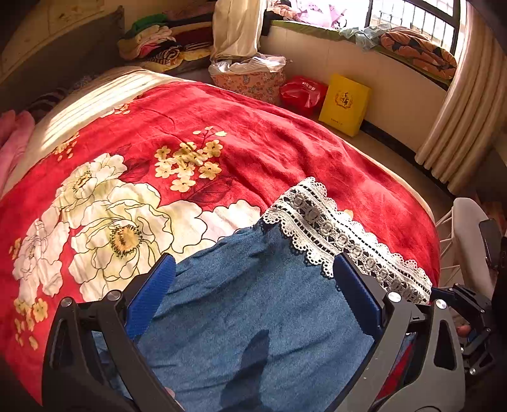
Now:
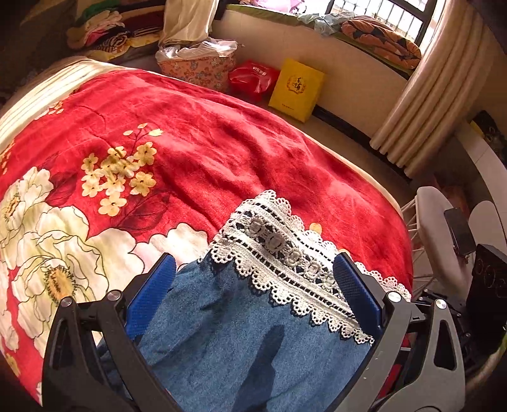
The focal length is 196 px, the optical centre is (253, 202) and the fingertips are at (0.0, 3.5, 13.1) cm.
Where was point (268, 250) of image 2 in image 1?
[307, 220]
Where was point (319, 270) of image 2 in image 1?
[346, 241]
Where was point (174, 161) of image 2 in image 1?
[237, 155]
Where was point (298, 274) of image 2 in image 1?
[330, 243]
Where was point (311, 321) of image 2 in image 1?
[337, 285]
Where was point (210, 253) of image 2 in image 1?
[262, 218]
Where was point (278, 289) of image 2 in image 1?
[312, 252]
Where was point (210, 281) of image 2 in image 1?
[260, 238]
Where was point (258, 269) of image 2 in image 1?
[297, 233]
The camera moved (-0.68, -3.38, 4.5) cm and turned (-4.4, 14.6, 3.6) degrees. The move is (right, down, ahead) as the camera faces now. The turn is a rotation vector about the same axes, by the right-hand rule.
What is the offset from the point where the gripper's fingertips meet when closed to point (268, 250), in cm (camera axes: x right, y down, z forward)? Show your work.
Match in image 1: (307, 220)
Lens distortion: small
Corrected for the turn = (307, 220) rotated by (4.4, -14.6, -3.6) degrees = (256, 203)
Disparity in y = 203 - 250 = -47 px
Pixels from centre = 203 - 202 = 1 px
Depth = (focal length * move down - pixels from centre * move ahead) / disparity = (196 * (-3.38) - 1 * 4.5) / (-47) = (-662.48 - 4.5) / (-47) = -666.98 / (-47) = 14.2 cm
Right of the camera = (x - centre x) * depth / focal length = (268 - 253) * 14.2 / 196 = 1.1 cm
Down from the camera = (y - centre y) * depth / focal length = (250 - 202) * 14.2 / 196 = 3.5 cm
From the fingertips = (right, down, depth) - fingertips = (1.1, 3.5, 14.2) - (0.0, 3.5, 13.1) = (1.1, 0.0, 1.1) cm
Between the fingers? maybe
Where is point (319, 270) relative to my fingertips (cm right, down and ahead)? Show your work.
Match in image 1: (346, 241)
Lens distortion: small
Corrected for the turn = (346, 241) rotated by (4.4, -14.6, -3.6) degrees = (291, 219)
Disparity in y = 219 - 270 = -51 px
Pixels from centre = 219 - 202 = 17 px
Depth = (focal length * move down - pixels from centre * move ahead) / disparity = (196 * (-3.38) - 17 * 4.5) / (-51) = (-662.48 - 76.5) / (-51) = -738.98 / (-51) = 14.5 cm
Right of the camera ~ 5.3 cm
Down from the camera ~ 5.6 cm
From the fingertips = (right, down, depth) - fingertips = (5.3, 5.6, 14.5) - (0.0, 3.5, 13.1) = (5.3, 2.1, 1.4) cm
Between the fingers? no
